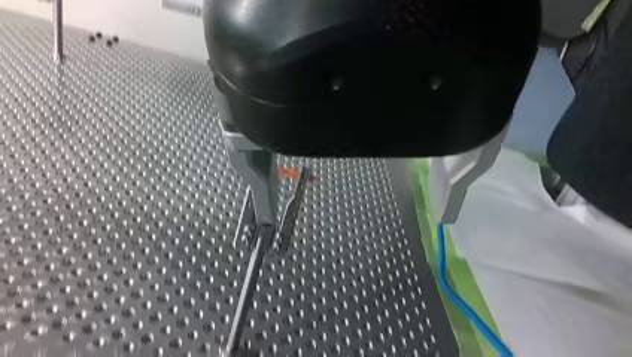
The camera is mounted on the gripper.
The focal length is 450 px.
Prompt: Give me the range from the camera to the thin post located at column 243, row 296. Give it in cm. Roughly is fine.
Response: Around 30cm.

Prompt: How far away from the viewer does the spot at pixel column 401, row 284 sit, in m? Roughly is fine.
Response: Around 0.45m.

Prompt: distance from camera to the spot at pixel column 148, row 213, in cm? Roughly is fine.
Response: Around 44cm.

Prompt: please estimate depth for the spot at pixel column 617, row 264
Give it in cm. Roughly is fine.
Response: Around 64cm.

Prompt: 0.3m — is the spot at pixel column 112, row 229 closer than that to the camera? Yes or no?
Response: No.

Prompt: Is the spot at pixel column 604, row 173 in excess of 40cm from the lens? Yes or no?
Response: Yes.

